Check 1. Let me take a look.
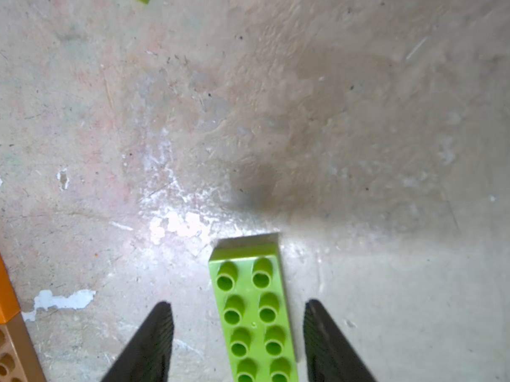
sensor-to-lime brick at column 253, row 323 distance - 5.1 inches
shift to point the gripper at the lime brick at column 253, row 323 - right by 0.3 inches; down by 1.3 inches
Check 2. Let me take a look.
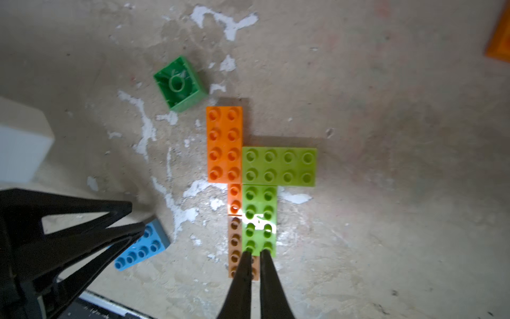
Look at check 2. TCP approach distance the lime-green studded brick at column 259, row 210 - 2.5 inches
